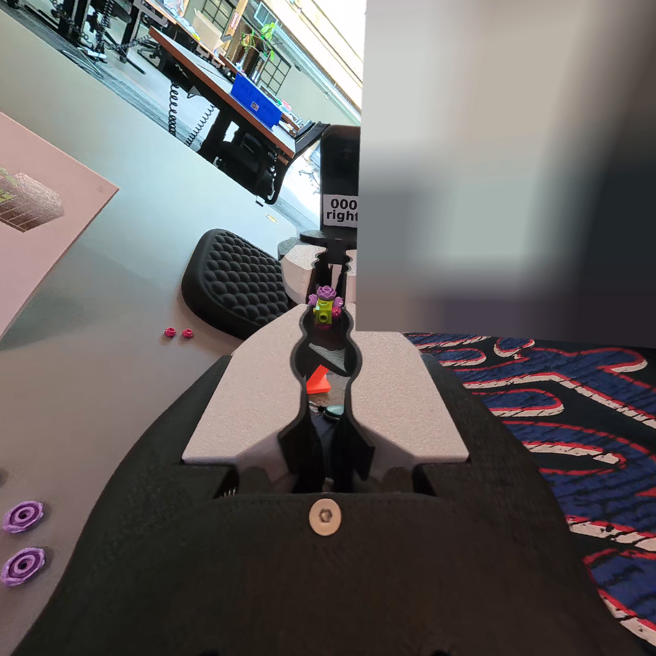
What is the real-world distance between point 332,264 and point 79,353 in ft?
0.594

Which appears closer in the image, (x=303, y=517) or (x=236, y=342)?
(x=303, y=517)

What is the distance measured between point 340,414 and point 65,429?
0.738 ft

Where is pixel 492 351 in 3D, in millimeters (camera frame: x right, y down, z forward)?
(137, 20, 230)

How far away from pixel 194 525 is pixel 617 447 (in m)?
0.208

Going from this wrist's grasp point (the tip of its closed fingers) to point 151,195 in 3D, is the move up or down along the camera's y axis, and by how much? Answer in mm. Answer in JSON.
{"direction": "up", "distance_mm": 149}

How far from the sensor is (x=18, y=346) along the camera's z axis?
0.461 feet

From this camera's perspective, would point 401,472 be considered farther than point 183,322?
No

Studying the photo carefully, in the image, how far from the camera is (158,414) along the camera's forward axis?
162 mm

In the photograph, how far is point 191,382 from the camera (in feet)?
0.627

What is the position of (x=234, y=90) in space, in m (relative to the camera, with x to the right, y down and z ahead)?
(-0.516, -1.319, 1.525)

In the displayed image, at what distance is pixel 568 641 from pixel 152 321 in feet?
0.783

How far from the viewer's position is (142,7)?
2.882m

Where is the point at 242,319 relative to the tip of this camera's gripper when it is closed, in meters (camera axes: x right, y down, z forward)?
(-0.077, 0.002, 0.107)

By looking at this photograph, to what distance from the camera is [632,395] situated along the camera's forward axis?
6.26 inches

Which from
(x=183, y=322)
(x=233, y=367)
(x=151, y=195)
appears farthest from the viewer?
(x=151, y=195)

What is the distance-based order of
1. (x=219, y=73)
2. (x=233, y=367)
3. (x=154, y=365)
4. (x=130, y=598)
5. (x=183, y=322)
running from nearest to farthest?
(x=130, y=598) → (x=233, y=367) → (x=154, y=365) → (x=183, y=322) → (x=219, y=73)

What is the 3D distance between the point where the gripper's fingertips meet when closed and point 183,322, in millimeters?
142

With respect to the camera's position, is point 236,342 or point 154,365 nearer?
point 154,365

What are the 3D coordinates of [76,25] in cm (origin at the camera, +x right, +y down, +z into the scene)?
(-243.2, -292.4, 266.0)

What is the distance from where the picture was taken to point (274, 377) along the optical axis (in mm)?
85

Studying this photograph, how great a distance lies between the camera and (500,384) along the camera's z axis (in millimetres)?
209

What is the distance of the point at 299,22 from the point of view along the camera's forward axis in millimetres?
4875

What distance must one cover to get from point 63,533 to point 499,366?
268 mm

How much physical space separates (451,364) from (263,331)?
0.195 metres

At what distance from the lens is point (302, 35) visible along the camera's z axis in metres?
4.953

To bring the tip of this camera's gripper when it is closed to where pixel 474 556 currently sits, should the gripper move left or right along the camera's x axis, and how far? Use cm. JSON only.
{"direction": "right", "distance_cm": 2.4}
